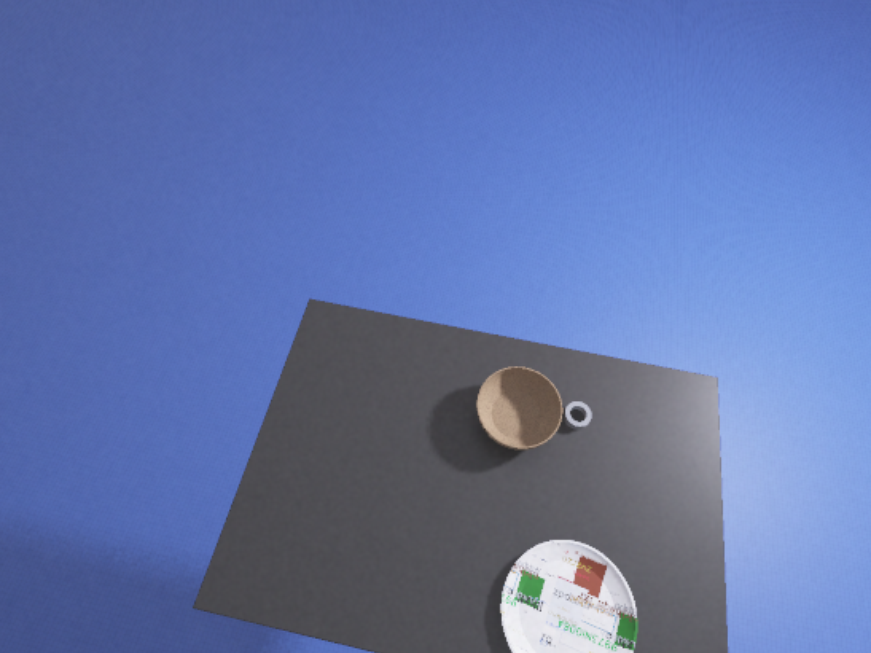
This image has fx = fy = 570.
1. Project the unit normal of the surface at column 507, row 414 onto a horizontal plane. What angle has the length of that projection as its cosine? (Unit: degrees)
90
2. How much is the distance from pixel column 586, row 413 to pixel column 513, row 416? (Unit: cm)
14.1
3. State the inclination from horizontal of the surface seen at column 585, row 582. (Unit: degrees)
0
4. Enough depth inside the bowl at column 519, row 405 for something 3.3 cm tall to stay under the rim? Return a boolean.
true
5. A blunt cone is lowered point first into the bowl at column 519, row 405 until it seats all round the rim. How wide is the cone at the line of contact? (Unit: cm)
15.5
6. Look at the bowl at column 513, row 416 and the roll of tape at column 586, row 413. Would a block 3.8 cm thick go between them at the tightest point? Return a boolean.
false
